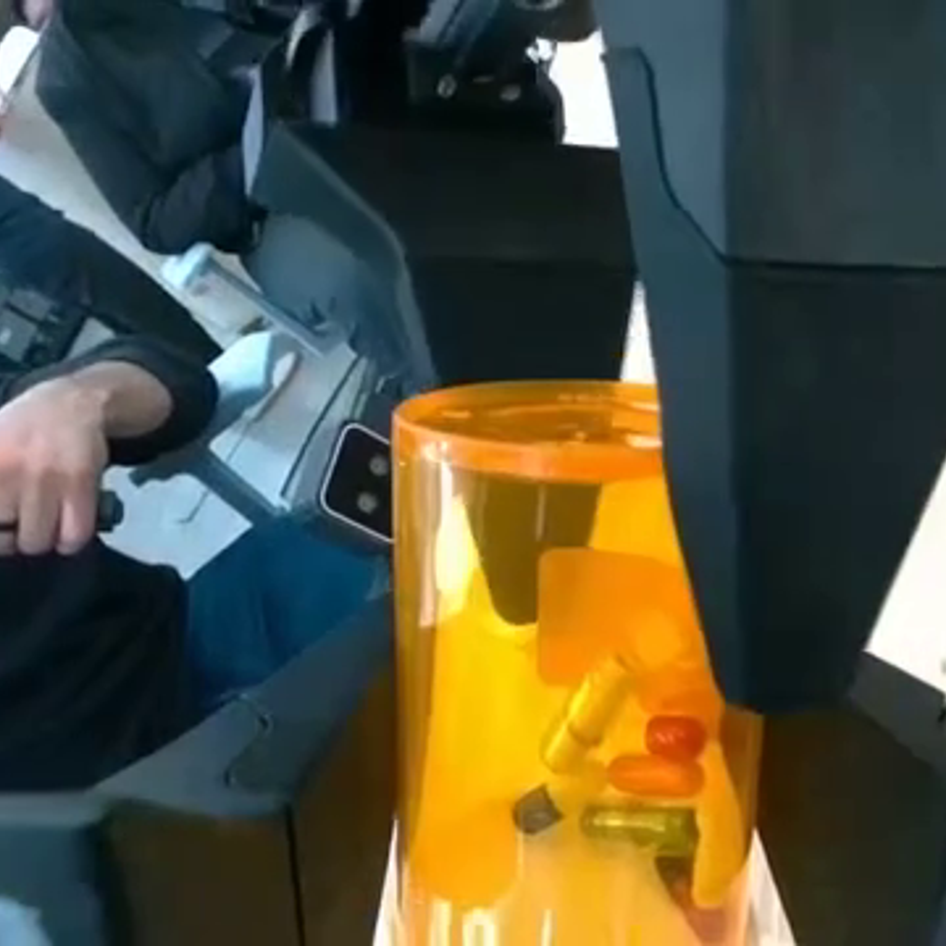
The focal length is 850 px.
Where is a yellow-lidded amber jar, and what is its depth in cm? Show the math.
Position in the image: (582, 752)
Edges: (398, 662), (708, 665)
Size in the image = sqrt((708 - 398)**2 + (665 - 662)**2) = 310 px
True size ~ 3.0 cm
Depth = focal length * true size / size in the image = 850 * 3.0 / 310 = 8.2 cm
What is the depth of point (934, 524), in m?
0.208
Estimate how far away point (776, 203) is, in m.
0.056
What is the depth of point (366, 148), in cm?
12.5
